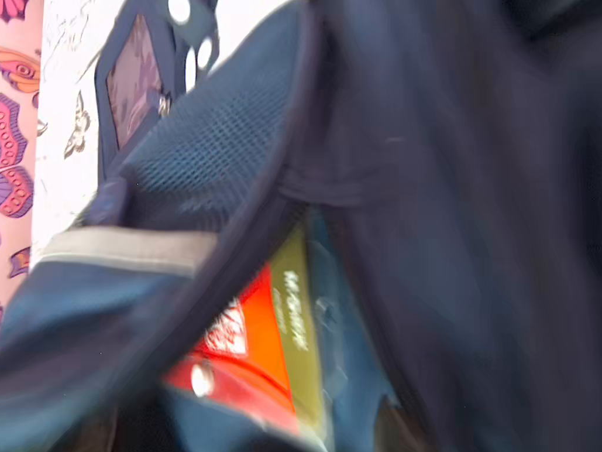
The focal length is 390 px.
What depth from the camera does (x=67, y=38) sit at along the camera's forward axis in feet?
1.642

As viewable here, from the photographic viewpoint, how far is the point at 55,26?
1.729ft

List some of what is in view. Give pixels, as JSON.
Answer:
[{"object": "book", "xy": [253, 345]}]

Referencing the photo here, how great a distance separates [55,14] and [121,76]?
13.52 inches

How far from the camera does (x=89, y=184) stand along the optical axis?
45.5cm

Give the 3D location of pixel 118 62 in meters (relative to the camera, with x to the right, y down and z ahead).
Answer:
(-0.162, -0.136, 0.324)

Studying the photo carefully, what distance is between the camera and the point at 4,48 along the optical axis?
565 millimetres

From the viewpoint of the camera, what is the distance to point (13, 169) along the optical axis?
58.4cm

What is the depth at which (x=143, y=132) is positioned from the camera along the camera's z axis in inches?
11.35

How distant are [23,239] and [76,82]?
0.936 ft

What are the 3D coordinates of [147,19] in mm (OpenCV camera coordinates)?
(-123, -154, 293)

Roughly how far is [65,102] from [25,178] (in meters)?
0.190

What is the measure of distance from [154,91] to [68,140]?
294mm

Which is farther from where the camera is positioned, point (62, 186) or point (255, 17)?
point (62, 186)

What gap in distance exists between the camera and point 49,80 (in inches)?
20.91

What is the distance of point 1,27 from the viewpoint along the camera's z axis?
559mm
